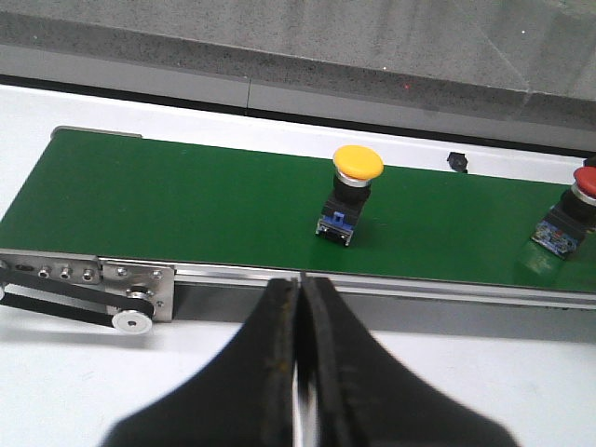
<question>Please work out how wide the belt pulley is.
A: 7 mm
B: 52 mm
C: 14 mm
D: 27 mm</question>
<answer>D</answer>
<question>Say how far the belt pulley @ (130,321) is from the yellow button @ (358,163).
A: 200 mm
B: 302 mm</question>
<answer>A</answer>
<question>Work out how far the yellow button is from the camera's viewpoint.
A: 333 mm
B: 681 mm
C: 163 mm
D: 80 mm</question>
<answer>A</answer>
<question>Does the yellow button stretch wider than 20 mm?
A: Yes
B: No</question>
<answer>A</answer>
